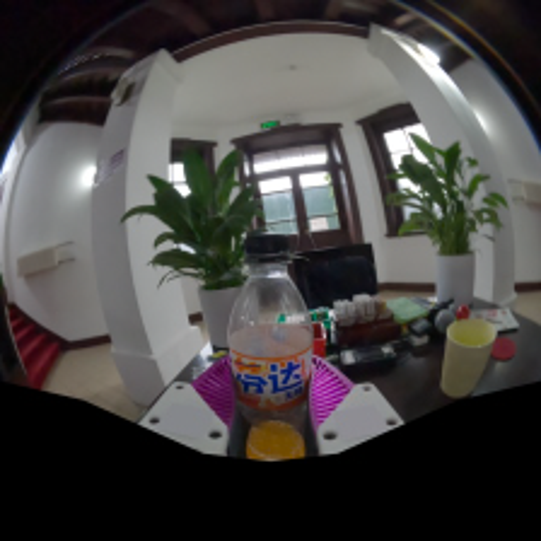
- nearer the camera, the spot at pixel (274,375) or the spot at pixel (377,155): the spot at pixel (274,375)
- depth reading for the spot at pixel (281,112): 3.33 m
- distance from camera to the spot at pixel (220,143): 3.87 m
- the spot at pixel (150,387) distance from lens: 1.40 m
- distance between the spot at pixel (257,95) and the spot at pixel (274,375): 4.04 m
